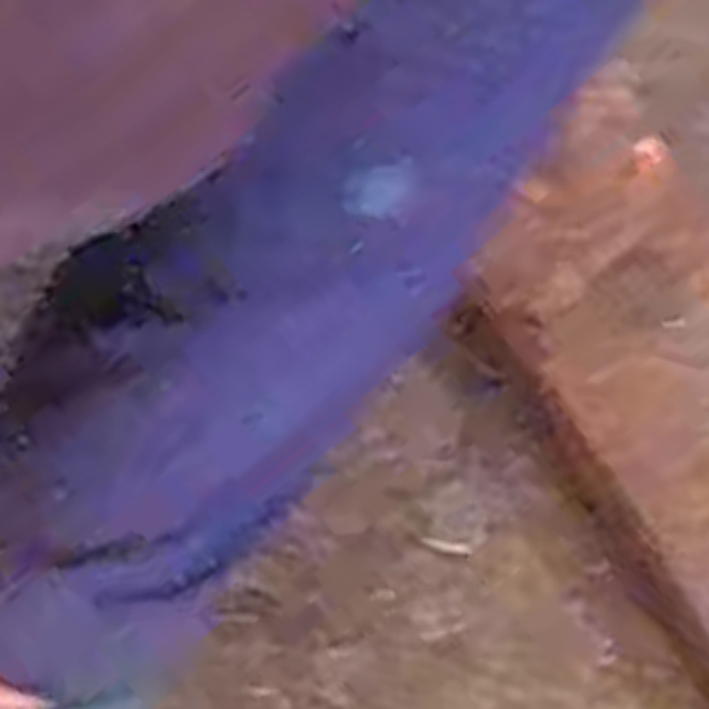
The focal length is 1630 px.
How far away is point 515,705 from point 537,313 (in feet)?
0.413

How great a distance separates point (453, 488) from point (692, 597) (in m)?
0.091

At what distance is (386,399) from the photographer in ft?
1.772

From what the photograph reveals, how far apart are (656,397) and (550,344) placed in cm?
3.6

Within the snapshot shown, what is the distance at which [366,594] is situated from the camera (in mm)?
528

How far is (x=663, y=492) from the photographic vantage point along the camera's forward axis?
48.8 centimetres

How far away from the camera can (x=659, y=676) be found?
518 millimetres

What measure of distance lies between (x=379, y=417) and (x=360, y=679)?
86 millimetres

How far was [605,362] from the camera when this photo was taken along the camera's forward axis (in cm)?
50.2

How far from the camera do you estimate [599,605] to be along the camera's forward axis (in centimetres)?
52.6

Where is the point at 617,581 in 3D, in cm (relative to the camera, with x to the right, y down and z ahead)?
(8.5, 7.4, 52.7)

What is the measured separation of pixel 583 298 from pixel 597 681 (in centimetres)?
12.3

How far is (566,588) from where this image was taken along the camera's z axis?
52.8 cm

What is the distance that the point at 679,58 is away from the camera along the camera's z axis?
1.932 ft

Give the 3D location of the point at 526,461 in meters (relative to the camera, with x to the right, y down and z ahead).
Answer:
(0.056, 0.035, 0.536)

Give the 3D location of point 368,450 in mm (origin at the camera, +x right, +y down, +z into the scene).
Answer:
(5, 32, 536)

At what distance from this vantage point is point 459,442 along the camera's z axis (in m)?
0.538
